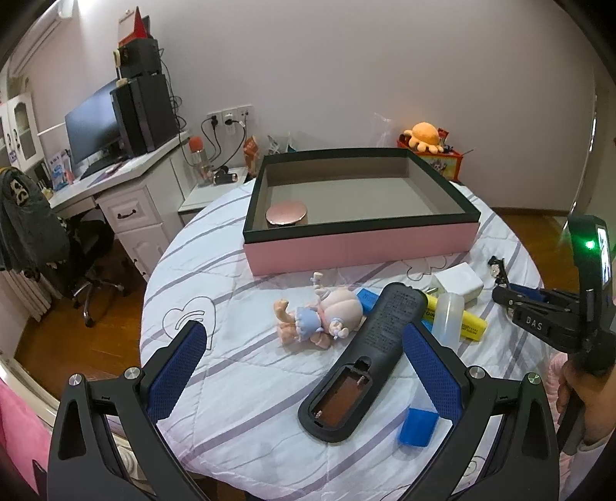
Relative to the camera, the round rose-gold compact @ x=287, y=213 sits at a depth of 25.7 cm.
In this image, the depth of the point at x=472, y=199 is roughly 35.1 cm.
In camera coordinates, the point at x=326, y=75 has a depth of 93.2 cm.
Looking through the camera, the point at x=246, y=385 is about 17.0 cm away.
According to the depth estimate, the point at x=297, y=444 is 13.1 cm from the camera.
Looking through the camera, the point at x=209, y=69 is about 86.7 cm away.
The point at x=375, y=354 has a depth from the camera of 16.4 cm.
